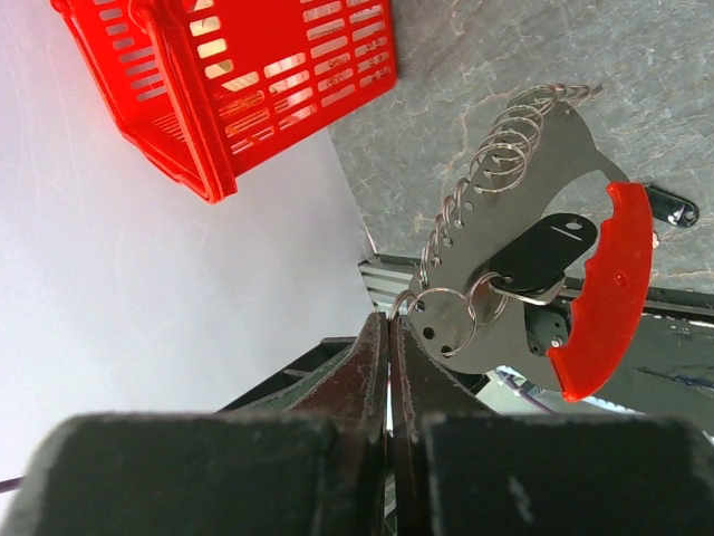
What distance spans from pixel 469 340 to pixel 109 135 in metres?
0.593

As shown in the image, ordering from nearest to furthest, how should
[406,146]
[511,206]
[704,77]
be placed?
[511,206] → [704,77] → [406,146]

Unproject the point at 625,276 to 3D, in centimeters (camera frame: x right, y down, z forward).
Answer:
(11.0, 0.3, 18.7)

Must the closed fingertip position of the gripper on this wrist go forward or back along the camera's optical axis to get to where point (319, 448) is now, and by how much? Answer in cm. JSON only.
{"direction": "back", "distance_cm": 11.2}

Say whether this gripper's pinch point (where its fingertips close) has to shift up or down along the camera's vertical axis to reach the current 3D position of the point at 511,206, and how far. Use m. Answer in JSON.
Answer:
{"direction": "up", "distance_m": 0.041}

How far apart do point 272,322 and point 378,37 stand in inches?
17.68

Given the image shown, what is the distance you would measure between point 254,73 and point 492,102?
0.207 metres

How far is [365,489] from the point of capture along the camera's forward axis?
50 mm

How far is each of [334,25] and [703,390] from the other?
44.6 cm

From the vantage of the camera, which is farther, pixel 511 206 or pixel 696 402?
pixel 696 402

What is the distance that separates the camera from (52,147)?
59.5 centimetres

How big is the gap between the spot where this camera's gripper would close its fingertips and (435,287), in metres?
0.037

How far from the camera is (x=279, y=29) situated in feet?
1.312

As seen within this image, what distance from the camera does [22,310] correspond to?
1.966 ft

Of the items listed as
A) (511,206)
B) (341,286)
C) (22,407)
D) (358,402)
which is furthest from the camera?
(341,286)

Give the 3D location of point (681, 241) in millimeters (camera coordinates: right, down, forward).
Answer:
(242, -20, 338)

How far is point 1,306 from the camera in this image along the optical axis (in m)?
0.589

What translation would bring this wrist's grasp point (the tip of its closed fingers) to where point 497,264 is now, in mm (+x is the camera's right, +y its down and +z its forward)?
(41, -19, 23)

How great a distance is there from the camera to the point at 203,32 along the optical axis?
1.178 ft

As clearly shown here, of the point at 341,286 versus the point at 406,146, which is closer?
the point at 406,146

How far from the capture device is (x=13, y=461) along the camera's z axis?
0.613 m

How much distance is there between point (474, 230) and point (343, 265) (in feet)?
2.105

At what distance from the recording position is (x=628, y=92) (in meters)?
0.322

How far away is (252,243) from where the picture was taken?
728 millimetres

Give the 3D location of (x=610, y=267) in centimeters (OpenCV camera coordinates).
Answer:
(10.5, 0.0, 18.9)

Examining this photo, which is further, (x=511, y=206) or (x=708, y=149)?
(x=708, y=149)

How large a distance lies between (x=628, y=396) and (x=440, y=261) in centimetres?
38.0
